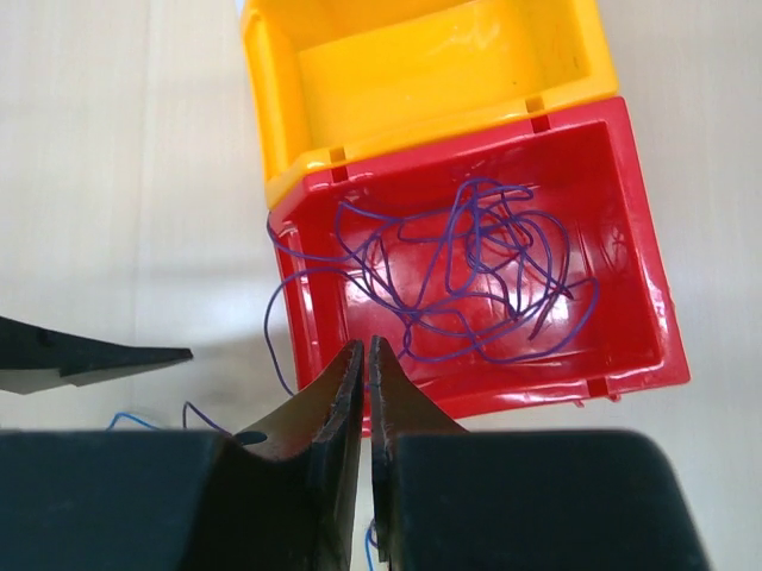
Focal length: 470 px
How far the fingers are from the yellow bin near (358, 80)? 20.7 cm.
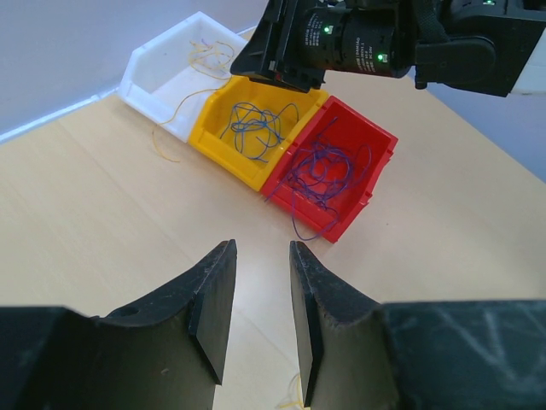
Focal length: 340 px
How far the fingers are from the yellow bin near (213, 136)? 32.0 cm.
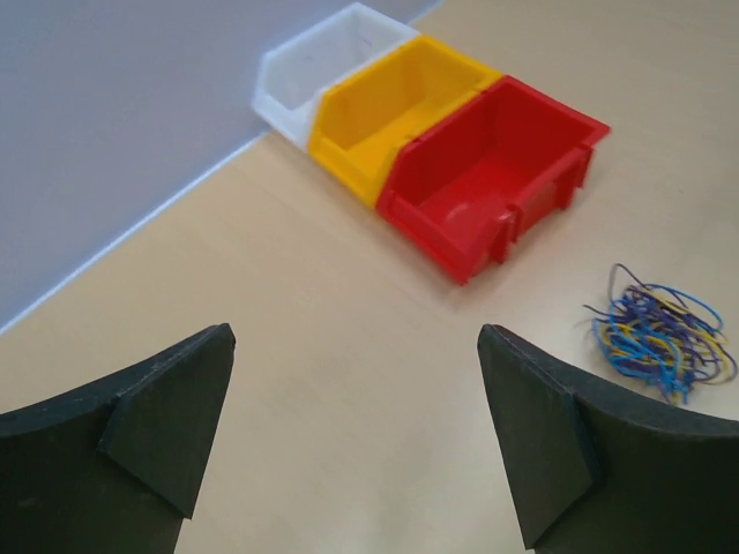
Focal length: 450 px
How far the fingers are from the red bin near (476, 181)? 36.1 cm.
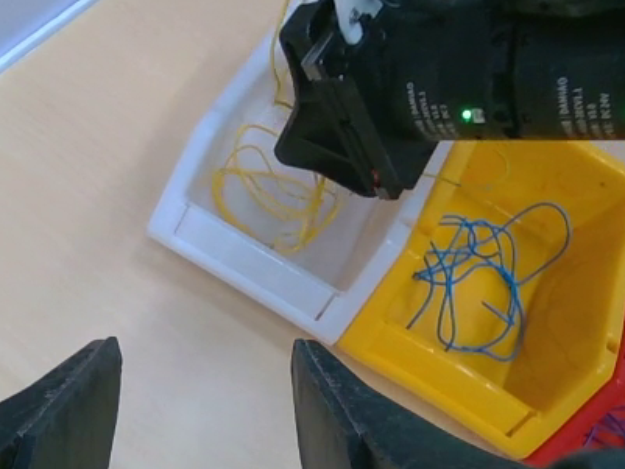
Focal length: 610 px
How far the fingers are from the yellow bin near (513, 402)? 23.3 cm.
